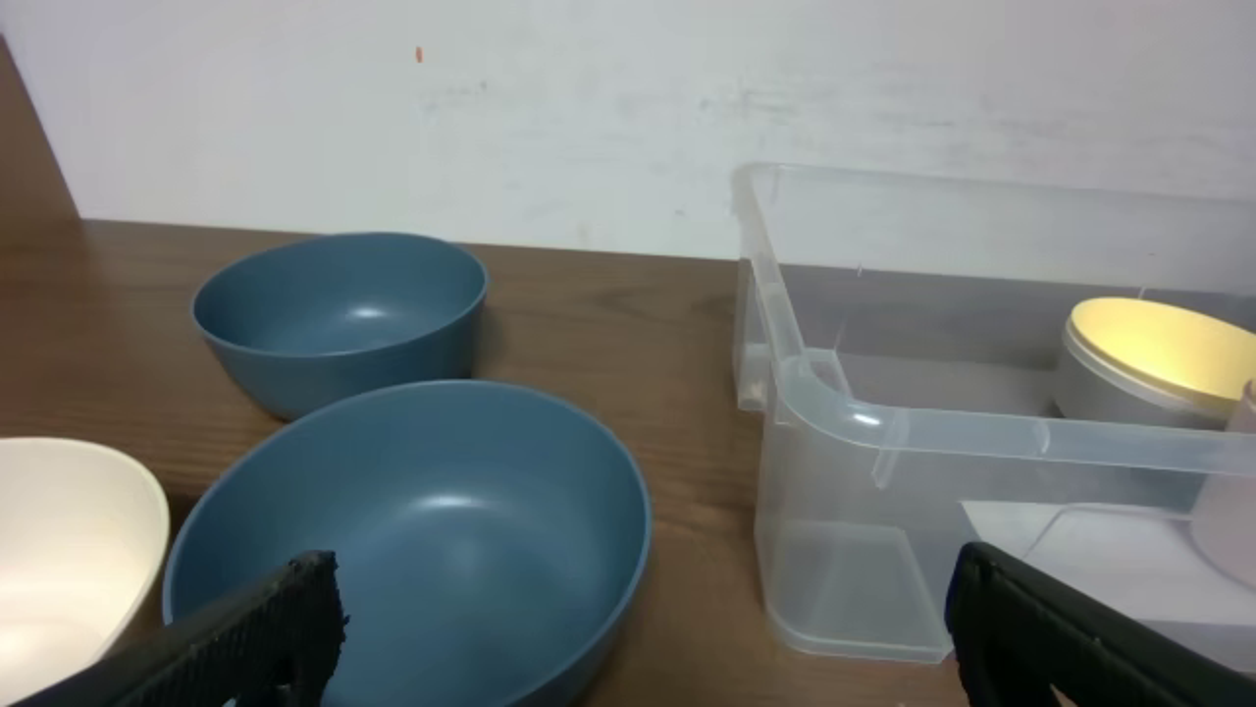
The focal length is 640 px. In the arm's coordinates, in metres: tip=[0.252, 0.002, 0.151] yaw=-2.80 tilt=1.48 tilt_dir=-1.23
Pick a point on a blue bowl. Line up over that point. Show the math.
Blue bowl: at (338, 317)
Going straight down, the gripper lands: below the picture
Error right in the picture ~ -0.203 m
Error up in the picture ~ 0.343 m
Picture right, in the arm's axes = (cos(yaw), sin(yaw)) = (cos(-2.80), sin(-2.80)) = (-0.942, -0.335)
Picture up, in the arm's axes = (-sin(yaw), cos(yaw)) = (0.335, -0.942)
Move = error right * picture right + error up * picture up = -0.203 * (-0.942, -0.335) + 0.343 * (0.335, -0.942) = (0.306, -0.255) m
New position = tip + move = (0.252, 0.002) + (0.306, -0.255) = (0.558, -0.253) m
Length of the move = sqrt(0.306**2 + (-0.255)**2) = 0.398 m
Lined up already (within 0.02 m)? 0.398 >= 0.02, so no
